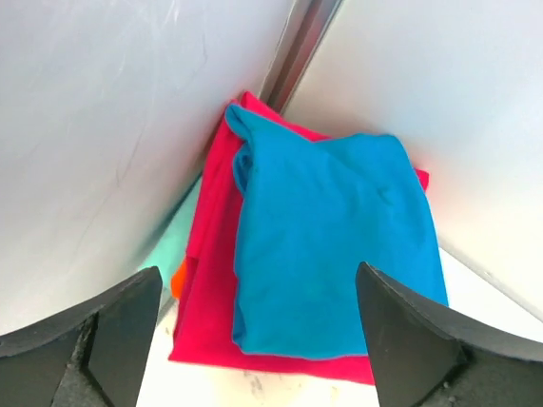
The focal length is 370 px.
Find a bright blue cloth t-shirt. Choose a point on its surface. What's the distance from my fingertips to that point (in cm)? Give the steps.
Where the fingertips would meet: pixel (256, 276), depth ~ 14.9 cm
Bright blue cloth t-shirt: pixel (333, 204), depth ~ 31.5 cm
Ahead = object depth - fingertip depth = 31.5 - 14.9 = 16.6 cm
Right of the fingertips ~ 6.3 cm
Down from the fingertips ~ -4.0 cm
Total distance = sqrt(ahead**2 + right**2 + down**2) = sqrt(16.6**2 + 6.3**2 + (-4.0)**2) = 18.2 cm
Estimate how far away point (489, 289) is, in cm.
48.5
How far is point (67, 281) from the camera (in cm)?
23.8
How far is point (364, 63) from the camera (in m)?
0.35
